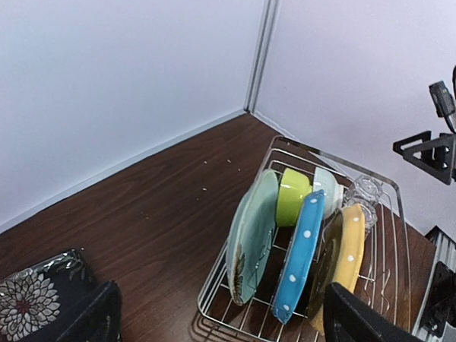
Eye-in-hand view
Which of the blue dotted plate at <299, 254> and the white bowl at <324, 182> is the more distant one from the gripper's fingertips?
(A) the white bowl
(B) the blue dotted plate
A
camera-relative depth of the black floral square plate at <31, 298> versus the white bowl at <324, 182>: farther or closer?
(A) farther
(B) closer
B
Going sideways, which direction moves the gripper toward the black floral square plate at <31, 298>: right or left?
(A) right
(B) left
B
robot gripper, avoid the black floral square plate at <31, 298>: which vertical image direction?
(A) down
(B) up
B
